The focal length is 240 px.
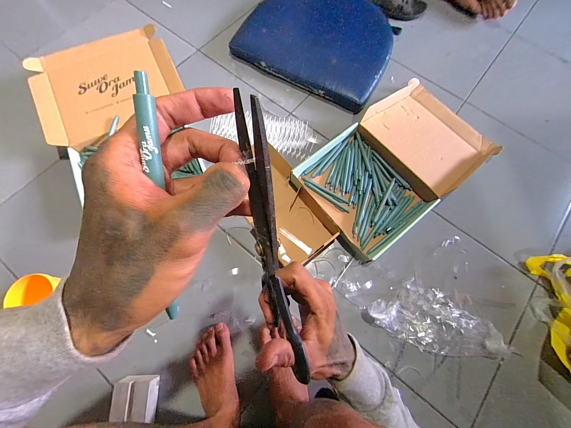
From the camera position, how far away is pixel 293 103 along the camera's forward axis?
0.759 metres

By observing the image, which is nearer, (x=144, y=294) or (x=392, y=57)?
(x=144, y=294)

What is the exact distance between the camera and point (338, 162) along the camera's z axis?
68.0 cm

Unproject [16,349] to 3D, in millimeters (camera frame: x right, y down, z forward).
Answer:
(-124, 62, 112)

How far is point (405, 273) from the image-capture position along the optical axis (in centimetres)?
59.1

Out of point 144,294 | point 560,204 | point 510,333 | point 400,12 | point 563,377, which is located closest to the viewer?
point 144,294

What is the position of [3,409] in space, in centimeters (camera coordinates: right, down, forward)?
(-14.1, 9.8, 12.1)

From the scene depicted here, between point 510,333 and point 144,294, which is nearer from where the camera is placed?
point 144,294

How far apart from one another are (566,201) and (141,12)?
1470mm

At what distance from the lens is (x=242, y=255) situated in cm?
62.9

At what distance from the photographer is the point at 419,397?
0.516 meters

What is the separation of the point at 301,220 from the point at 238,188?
538mm

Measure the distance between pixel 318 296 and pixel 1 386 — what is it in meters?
0.202

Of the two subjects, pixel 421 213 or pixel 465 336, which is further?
pixel 421 213

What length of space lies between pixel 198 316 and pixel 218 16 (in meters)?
0.982

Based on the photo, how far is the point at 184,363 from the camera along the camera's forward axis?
552mm

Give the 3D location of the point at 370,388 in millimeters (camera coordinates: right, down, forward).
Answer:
(90, 187, 259)

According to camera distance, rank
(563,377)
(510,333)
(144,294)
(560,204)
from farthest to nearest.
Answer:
(560,204) > (510,333) > (563,377) > (144,294)

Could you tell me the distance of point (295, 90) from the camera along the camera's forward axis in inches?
30.24

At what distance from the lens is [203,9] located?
2.814ft

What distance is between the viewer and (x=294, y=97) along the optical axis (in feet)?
2.507

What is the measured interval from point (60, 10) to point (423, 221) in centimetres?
141.7

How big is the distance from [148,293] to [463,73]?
105.7 cm
